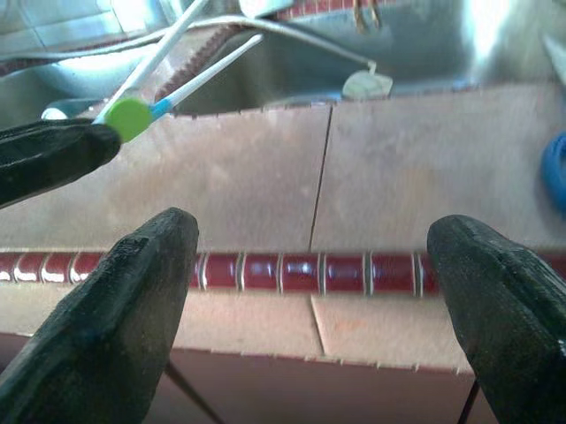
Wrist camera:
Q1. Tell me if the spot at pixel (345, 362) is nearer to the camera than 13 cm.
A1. No

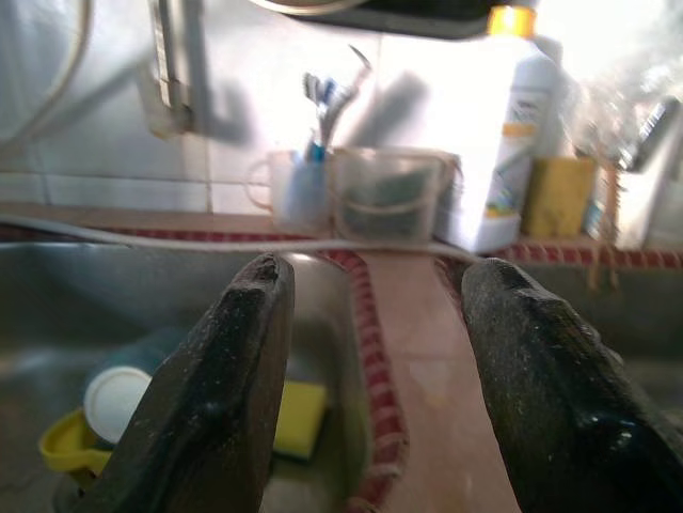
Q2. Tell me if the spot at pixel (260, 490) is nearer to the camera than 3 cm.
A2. No

